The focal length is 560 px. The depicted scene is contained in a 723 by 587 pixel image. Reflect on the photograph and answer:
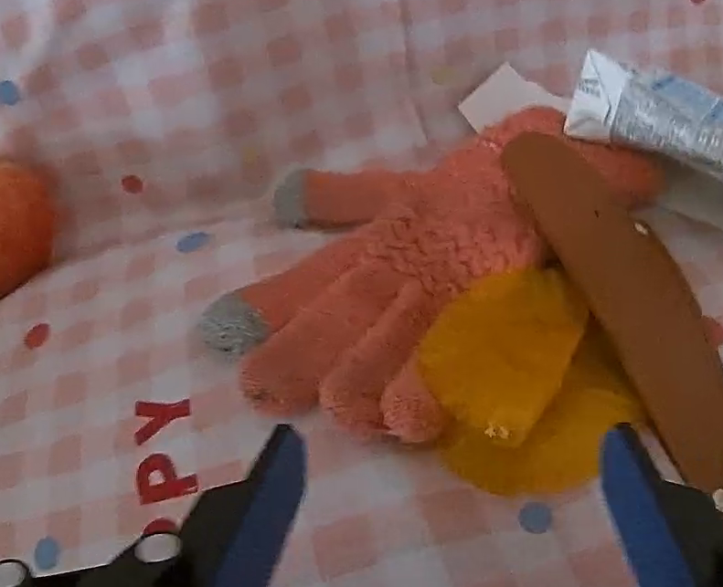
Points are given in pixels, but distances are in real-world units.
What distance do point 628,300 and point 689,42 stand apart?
24.7cm

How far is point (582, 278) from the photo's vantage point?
159 mm

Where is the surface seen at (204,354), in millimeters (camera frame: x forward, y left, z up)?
(190, 55, -21)

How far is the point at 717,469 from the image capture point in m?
0.125

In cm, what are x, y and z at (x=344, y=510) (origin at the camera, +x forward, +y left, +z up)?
(14.0, 0.6, -5.7)

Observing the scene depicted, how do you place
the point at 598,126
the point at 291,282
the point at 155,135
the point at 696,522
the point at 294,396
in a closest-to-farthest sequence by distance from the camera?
the point at 696,522 → the point at 294,396 → the point at 291,282 → the point at 598,126 → the point at 155,135

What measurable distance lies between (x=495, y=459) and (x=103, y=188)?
244 millimetres

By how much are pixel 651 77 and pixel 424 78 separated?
0.391ft

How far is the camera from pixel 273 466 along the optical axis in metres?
0.099

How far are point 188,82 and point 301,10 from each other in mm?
61

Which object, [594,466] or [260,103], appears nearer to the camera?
[594,466]

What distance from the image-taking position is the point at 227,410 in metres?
0.171

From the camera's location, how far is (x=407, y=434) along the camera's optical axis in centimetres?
14.2

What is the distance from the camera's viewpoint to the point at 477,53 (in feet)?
0.916

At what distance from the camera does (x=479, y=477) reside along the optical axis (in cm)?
14.1

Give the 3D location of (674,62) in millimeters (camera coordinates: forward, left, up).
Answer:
(297, -194, 150)

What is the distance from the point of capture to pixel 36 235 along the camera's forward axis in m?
0.249

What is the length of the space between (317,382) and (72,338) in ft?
0.400

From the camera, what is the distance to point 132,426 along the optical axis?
0.176 meters

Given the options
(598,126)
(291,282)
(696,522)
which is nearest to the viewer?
(696,522)

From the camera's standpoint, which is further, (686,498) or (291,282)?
(291,282)

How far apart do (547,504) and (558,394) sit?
0.031 m

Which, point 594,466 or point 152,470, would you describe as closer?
point 594,466
